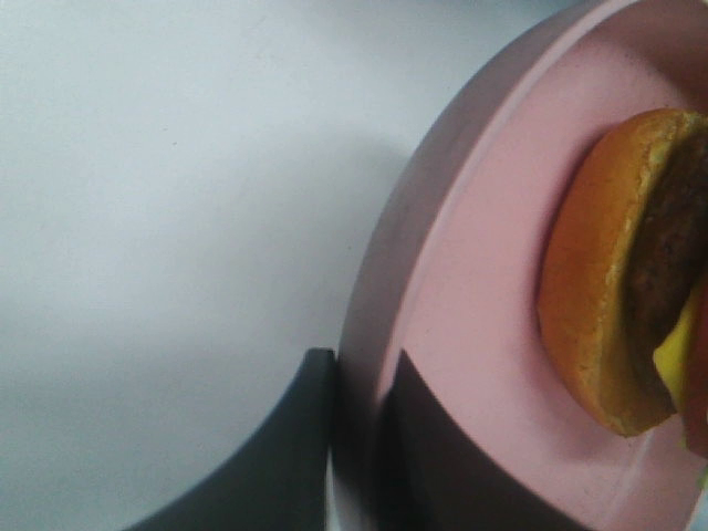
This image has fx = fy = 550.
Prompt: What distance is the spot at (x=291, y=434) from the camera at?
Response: 8.1 centimetres

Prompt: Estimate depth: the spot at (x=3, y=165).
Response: 18.4 centimetres

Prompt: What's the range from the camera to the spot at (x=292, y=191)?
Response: 25.7 centimetres

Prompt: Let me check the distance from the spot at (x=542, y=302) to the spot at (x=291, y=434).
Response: 10.9 centimetres

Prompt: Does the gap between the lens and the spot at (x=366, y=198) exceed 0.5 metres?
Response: no

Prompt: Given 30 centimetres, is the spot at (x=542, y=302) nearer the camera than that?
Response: yes

